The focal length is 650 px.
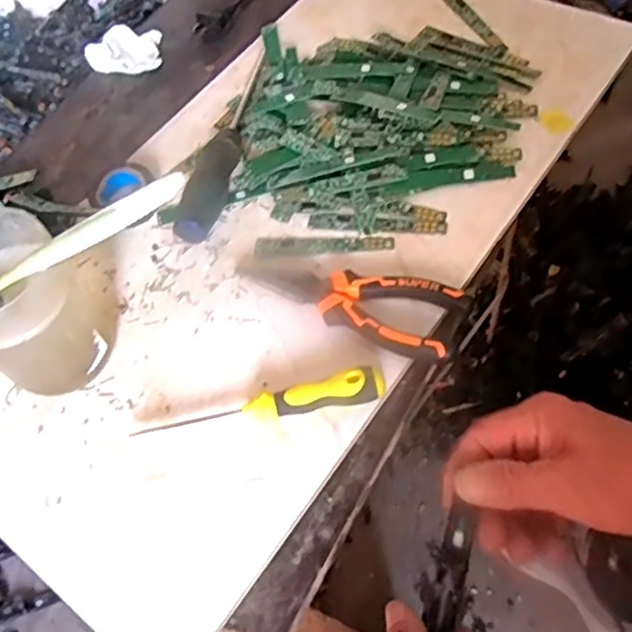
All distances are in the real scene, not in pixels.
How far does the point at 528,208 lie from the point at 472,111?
0.44 m

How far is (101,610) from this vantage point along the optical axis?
1.123 ft

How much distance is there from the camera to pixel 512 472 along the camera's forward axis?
0.33m

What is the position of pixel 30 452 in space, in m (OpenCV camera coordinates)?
(-0.176, 0.084, 0.398)

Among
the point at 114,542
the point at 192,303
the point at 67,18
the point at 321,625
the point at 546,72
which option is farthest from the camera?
the point at 67,18

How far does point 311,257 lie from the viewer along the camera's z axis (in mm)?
450

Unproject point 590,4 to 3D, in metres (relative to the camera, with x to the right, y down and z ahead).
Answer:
(0.486, -0.550, 1.142)

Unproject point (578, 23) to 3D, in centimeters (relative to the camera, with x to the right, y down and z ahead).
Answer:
(21.9, -24.5, 53.9)

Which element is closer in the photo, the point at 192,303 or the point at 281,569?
the point at 281,569

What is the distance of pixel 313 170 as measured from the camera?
0.48 meters

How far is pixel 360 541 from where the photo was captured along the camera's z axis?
769mm

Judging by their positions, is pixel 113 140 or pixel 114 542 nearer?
pixel 114 542

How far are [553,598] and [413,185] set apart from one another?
0.51m

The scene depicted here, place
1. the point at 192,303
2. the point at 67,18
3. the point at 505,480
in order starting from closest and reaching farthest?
the point at 505,480 → the point at 192,303 → the point at 67,18

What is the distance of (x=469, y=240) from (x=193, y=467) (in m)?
0.24

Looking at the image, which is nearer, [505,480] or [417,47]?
[505,480]

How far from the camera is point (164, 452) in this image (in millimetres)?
388

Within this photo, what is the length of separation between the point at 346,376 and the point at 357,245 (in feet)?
0.38

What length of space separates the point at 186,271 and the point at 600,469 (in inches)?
11.59

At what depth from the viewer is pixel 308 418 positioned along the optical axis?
1.282ft

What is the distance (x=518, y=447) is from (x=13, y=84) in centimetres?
119.3

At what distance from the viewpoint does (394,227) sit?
1.502 ft

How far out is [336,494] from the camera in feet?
1.23
